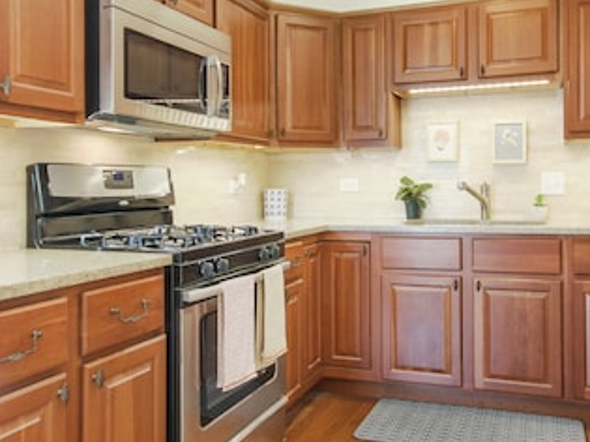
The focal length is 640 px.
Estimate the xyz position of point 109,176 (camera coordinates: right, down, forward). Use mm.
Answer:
(-729, -173, 2578)

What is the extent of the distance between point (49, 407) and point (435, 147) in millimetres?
2762

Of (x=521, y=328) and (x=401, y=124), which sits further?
(x=401, y=124)

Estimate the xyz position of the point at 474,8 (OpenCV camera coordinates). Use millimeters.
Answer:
(972, -1144, 3422)

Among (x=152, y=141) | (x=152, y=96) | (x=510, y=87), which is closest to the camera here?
(x=152, y=96)

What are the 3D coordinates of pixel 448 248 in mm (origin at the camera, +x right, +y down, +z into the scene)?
(775, 137, 3183)

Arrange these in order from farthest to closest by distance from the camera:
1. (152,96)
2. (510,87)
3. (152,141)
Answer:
(510,87) → (152,141) → (152,96)

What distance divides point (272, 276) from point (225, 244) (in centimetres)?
35

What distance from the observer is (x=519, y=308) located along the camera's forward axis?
10.1ft

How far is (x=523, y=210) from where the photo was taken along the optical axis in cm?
359

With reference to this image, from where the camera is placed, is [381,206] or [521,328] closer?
[521,328]

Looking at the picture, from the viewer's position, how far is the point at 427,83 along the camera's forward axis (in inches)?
139

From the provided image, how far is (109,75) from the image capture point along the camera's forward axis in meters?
2.17

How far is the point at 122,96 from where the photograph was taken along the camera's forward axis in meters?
2.20

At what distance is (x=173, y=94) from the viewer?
8.19ft

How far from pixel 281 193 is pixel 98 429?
2.36 metres

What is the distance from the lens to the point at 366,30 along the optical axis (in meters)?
3.67

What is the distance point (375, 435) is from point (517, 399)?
2.62ft

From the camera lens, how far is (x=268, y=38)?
11.5 feet

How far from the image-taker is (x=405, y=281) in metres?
3.27

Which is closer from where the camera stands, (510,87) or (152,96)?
(152,96)

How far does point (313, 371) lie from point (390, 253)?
73 centimetres

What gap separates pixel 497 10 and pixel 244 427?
8.14 feet
